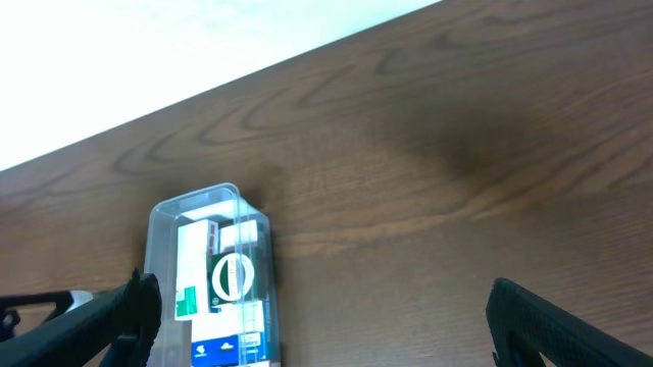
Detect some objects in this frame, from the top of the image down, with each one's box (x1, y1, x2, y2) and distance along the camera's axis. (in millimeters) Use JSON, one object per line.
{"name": "clear plastic container", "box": [144, 184, 280, 367], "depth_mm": 399}
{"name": "green and white box", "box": [174, 219, 218, 321], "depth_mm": 436}
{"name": "green and white box", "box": [208, 220, 268, 313], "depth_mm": 401}
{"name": "blue and white box", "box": [191, 300, 279, 367], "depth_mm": 394}

